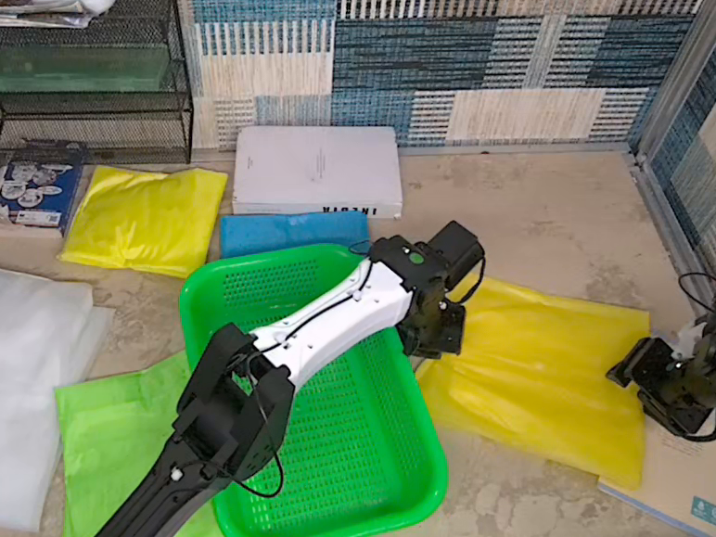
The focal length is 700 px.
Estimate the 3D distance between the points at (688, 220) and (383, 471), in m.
0.683
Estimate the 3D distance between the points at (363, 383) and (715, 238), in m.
0.610
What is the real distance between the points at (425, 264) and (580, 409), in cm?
33.4
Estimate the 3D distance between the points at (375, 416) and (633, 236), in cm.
53.9
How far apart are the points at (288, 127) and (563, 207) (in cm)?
47.6
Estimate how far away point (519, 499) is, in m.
0.858
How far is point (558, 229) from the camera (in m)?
1.131
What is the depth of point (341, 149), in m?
1.197
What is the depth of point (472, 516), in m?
0.850
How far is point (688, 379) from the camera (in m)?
0.776
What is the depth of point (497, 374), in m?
0.941
